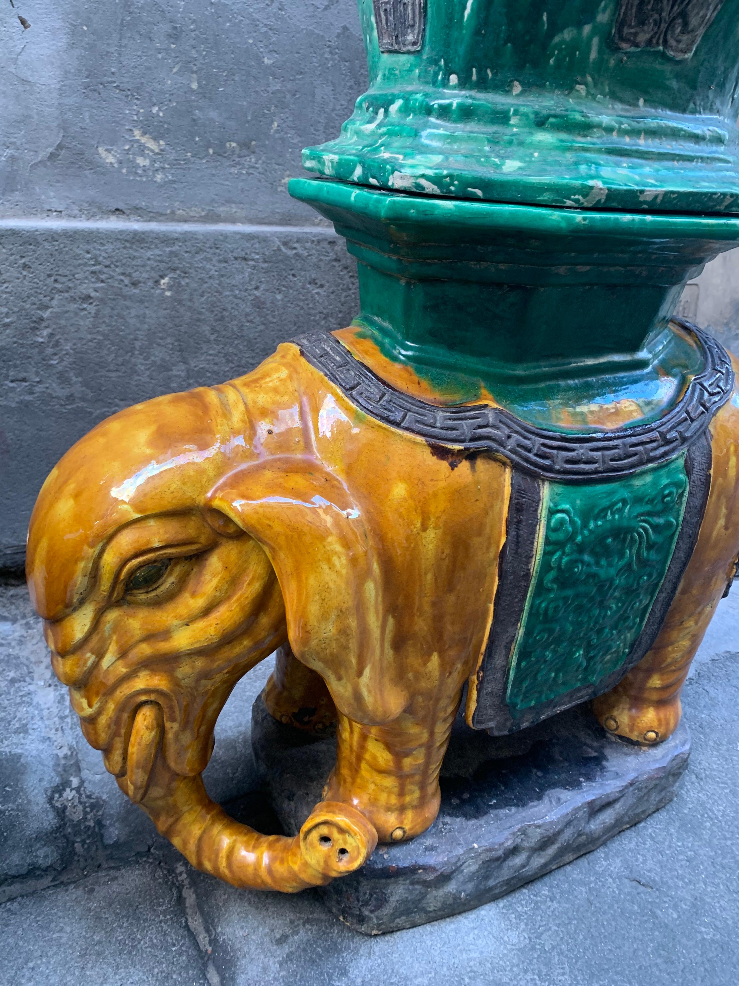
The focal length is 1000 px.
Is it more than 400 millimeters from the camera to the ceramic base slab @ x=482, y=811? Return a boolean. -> True
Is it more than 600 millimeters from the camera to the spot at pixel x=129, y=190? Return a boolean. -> True
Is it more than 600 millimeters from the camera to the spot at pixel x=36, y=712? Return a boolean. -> True
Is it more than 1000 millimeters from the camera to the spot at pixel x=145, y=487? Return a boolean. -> False
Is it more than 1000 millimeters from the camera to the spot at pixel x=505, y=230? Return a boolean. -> False
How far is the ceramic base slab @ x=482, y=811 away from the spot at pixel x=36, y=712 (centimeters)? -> Approx. 44.0 centimeters.
